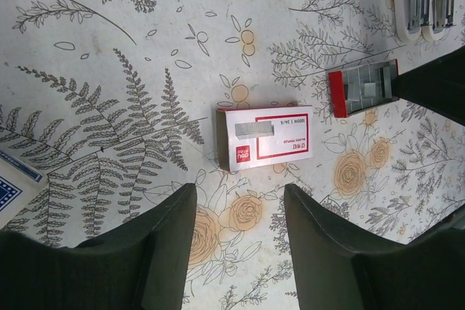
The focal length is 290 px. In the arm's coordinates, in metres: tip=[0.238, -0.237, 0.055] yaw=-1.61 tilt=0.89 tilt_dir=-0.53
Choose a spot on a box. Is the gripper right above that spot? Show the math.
Box: pixel (263, 135)
Where the gripper would land: (206, 171)
Offset right in the picture ~ 0.032 m
Offset up in the picture ~ 0.023 m
Picture right, in the arm's axes = (cos(yaw), sin(yaw)) = (cos(-1.61), sin(-1.61)) = (-0.039, -0.999)
Picture up, in the arm's axes = (-sin(yaw), cos(yaw)) = (0.999, -0.039)
Move = offset right * picture right + offset up * picture up = 0.032 * (-0.039, -0.999) + 0.023 * (0.999, -0.039) = (0.022, -0.033) m
Target = tip + move = (0.238, -0.237) + (0.022, -0.033) = (0.260, -0.270) m
Distance to move = sqrt(0.022**2 + (-0.033)**2) = 0.040 m
Lined up (within 0.02 m)? 0.040 >= 0.02, so no
